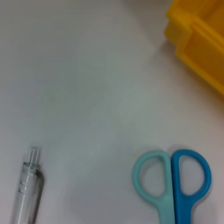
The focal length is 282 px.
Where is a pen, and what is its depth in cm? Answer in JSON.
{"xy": [29, 187], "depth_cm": 18.6}
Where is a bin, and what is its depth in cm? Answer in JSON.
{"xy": [210, 51], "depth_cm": 15.5}
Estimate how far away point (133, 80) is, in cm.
20.5
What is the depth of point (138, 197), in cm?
19.1
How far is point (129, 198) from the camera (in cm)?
19.1
